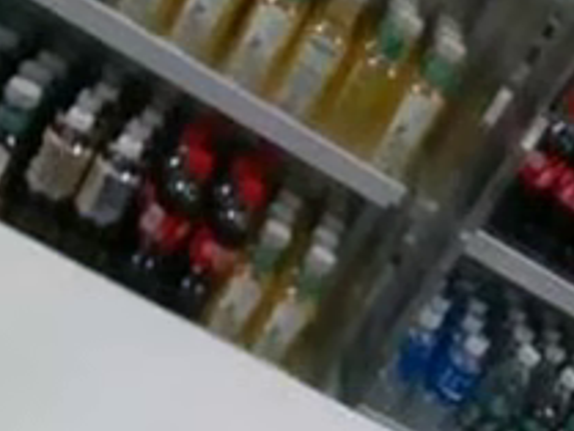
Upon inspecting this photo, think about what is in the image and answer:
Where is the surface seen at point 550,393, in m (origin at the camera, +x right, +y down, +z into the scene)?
(0.398, 0.271, 1.324)

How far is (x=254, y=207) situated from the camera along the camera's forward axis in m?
1.327

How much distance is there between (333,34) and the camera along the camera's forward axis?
1.199 meters

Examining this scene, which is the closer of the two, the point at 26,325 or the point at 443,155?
the point at 26,325

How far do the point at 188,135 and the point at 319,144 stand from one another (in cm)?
20.7

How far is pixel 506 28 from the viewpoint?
1170 millimetres

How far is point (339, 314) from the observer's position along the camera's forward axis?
4.209 ft

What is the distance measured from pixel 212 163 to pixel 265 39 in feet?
0.625

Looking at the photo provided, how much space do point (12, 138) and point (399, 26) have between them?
0.512 metres

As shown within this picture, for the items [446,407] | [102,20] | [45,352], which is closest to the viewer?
[45,352]

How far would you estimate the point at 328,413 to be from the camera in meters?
0.524

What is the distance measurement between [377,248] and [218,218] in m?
0.216

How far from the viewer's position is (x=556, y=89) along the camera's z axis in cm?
109.2

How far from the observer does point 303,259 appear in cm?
131.1

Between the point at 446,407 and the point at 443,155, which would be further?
the point at 446,407

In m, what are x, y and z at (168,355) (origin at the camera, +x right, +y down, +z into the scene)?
(-0.060, 0.074, 0.499)

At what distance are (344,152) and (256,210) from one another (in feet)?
0.570

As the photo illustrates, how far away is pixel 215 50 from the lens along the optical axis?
1223mm

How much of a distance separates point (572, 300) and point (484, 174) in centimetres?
26.8

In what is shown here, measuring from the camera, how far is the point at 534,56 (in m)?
1.099

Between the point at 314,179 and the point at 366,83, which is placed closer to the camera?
the point at 366,83

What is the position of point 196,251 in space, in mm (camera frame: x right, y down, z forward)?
(-115, 50, 1287)

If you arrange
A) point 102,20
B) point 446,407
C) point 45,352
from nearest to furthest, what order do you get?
point 45,352, point 102,20, point 446,407
